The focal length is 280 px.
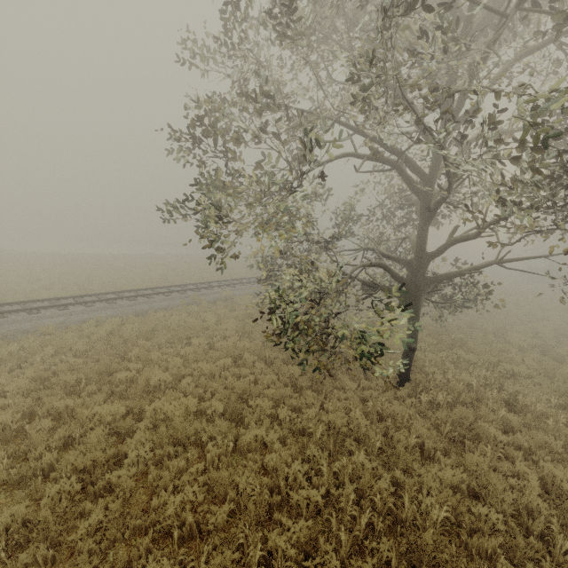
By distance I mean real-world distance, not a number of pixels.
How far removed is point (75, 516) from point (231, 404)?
357 centimetres

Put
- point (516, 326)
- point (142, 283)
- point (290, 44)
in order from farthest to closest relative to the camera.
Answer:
1. point (142, 283)
2. point (516, 326)
3. point (290, 44)

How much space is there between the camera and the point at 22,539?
4184mm

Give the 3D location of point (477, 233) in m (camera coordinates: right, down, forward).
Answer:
(5.49, -1.43, 8.08)

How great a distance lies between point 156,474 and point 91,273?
23800mm

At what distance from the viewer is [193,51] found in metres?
7.66

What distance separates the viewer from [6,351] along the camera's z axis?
10.2 meters

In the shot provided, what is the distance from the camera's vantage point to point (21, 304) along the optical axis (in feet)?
46.0

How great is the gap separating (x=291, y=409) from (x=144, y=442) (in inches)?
152

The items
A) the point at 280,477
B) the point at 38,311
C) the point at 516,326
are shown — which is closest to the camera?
the point at 280,477

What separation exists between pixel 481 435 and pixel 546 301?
2727 centimetres

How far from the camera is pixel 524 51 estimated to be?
7477 mm

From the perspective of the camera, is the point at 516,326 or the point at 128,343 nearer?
the point at 128,343

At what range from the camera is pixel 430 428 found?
7.55 meters

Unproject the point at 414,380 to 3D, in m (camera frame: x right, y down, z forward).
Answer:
(4.59, 3.37, 9.95)

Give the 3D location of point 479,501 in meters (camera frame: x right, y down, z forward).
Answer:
(4.00, 4.45, 5.80)

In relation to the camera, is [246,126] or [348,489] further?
[246,126]

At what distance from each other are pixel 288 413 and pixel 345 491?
2455mm

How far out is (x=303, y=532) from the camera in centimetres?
439

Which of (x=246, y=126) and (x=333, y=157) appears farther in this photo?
(x=246, y=126)

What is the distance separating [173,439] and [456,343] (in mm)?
12804

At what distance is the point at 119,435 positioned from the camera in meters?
6.87

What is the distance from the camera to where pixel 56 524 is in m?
4.51
